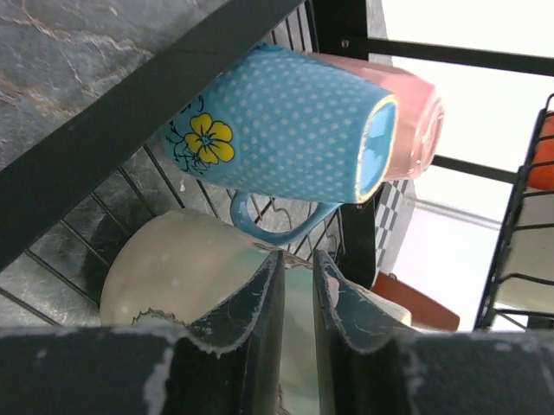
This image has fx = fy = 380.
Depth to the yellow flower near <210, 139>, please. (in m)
0.179
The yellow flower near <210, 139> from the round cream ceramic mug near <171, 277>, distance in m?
0.068
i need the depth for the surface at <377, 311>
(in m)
0.083
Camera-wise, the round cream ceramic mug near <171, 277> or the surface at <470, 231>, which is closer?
round cream ceramic mug near <171, 277>
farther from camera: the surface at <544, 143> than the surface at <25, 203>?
Yes.
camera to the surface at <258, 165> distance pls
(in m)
0.175
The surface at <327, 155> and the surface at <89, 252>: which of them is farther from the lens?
surface at <89, 252>
